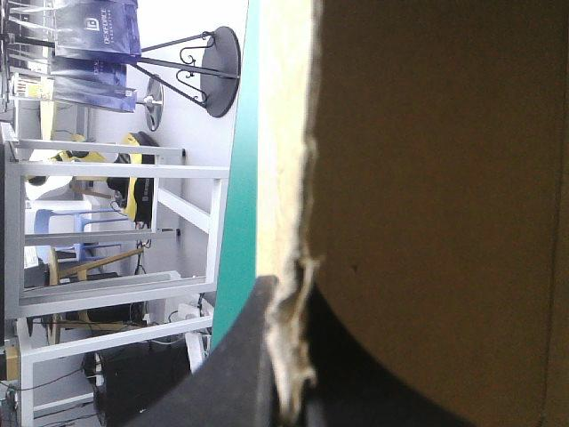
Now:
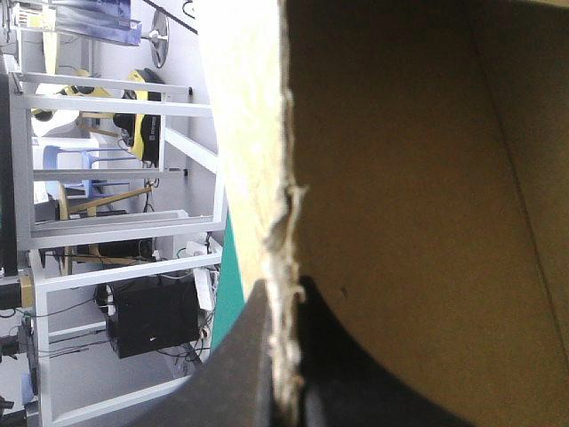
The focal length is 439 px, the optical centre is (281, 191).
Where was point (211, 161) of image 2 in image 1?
[203, 221]
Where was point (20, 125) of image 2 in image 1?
[13, 192]
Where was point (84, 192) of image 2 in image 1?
[75, 255]
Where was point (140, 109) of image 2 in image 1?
[133, 173]
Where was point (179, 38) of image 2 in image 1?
[172, 103]
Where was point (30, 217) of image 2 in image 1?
[19, 283]
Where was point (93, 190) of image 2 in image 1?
[84, 253]
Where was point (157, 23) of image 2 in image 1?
[152, 89]
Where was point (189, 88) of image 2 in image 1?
[183, 150]
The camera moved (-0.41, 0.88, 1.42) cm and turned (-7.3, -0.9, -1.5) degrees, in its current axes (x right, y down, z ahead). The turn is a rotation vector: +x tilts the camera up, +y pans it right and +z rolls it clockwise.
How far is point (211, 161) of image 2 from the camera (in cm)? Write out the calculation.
In image 1: (203, 221)
Lens distortion: small
Without the rotation = (203, 221) rotated by (7.3, 0.9, 1.5) degrees = (210, 163)
Disparity in y = 163 - 161 = 2 px, too small to triangulate
Estimated depth ~ 237.8 cm
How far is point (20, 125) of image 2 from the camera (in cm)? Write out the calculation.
In image 1: (13, 192)
Lens distortion: small
Without the rotation = (13, 192) rotated by (7.3, 0.9, 1.5) degrees = (21, 129)
Disparity in y = 129 - 125 = 4 px, too small to triangulate
Estimated depth ~ 157.3 cm
